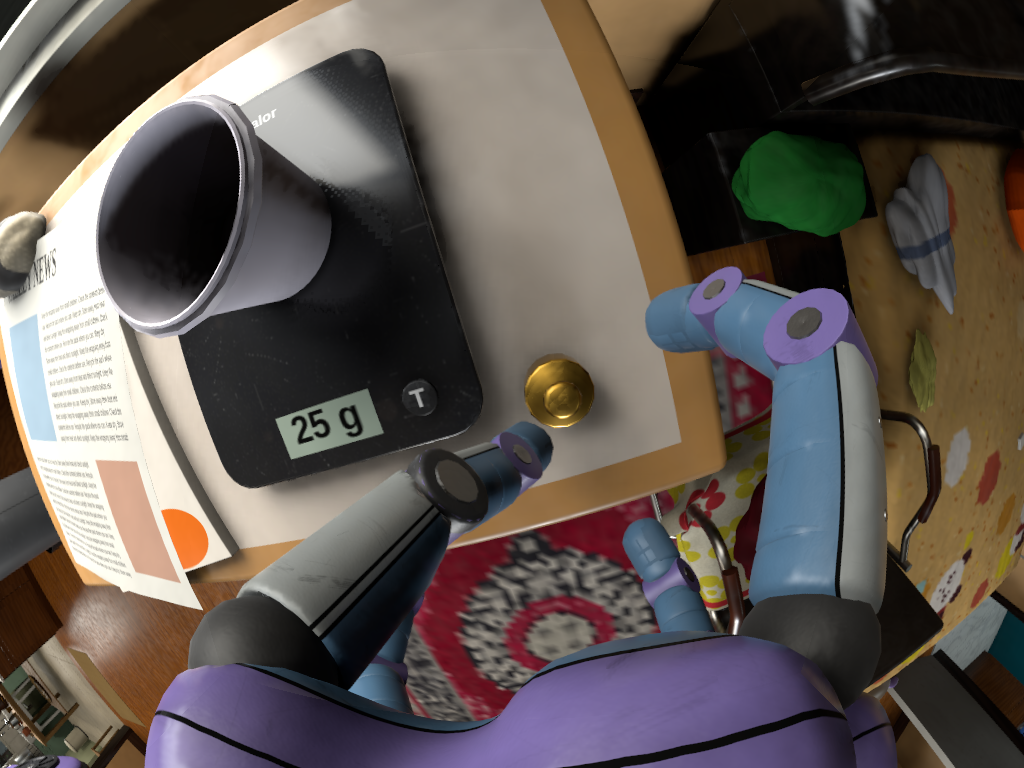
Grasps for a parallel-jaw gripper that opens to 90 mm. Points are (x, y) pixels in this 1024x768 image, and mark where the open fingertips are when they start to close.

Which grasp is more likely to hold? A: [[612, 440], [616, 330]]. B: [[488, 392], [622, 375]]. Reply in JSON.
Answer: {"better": "B", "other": "misses"}

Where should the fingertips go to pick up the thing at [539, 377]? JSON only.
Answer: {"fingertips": [[506, 408], [605, 363]]}

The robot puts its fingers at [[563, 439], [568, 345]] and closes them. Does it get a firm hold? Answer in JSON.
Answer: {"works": true}

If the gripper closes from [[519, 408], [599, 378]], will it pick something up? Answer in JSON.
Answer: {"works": true}

